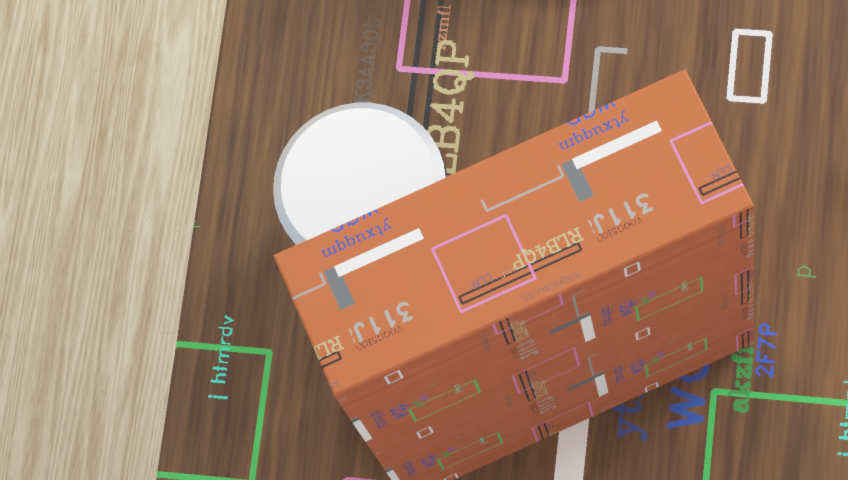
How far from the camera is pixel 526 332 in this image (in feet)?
3.32

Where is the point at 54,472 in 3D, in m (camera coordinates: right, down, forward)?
(-0.262, 0.165, 1.860)

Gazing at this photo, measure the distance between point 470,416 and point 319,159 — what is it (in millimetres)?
128

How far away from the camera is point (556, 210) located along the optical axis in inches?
38.99

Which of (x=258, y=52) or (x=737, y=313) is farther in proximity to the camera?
(x=258, y=52)

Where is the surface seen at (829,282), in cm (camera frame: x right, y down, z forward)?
(18.4, 1.9, 118.9)

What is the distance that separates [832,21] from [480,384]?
0.29 m

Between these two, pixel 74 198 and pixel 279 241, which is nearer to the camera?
pixel 279 241

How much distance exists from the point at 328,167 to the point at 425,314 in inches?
5.88

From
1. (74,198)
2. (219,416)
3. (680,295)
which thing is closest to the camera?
(680,295)

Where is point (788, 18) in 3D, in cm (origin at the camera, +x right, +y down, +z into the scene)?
(17.0, -10.3, 122.7)

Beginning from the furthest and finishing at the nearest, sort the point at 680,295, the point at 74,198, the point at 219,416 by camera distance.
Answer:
the point at 74,198, the point at 219,416, the point at 680,295

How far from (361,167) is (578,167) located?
14.7 centimetres

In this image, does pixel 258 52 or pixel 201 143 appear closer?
pixel 258 52

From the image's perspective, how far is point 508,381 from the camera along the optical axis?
1.07 m

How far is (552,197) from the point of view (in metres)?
0.99

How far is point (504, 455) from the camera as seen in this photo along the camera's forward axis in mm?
1181

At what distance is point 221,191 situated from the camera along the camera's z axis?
123.6 cm

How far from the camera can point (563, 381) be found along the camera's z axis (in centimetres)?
110.4

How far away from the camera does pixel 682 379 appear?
3.886 ft

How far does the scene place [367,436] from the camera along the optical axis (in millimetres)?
1054

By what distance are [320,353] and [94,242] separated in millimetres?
942
